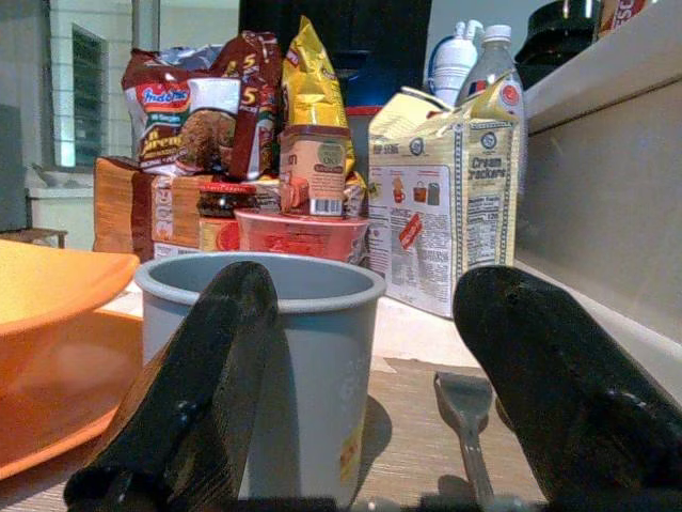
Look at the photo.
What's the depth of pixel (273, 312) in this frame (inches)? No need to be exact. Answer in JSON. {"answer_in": 4}
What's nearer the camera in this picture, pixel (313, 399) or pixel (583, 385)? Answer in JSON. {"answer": "pixel (583, 385)"}
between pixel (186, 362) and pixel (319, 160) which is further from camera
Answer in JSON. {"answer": "pixel (319, 160)"}
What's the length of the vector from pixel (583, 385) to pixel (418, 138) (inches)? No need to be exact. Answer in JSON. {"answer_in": 13}
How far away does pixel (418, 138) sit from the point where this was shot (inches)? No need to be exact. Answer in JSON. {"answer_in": 15}
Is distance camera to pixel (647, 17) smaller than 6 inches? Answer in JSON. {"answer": false}
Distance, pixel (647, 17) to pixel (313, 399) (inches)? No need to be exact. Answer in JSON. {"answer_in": 12}
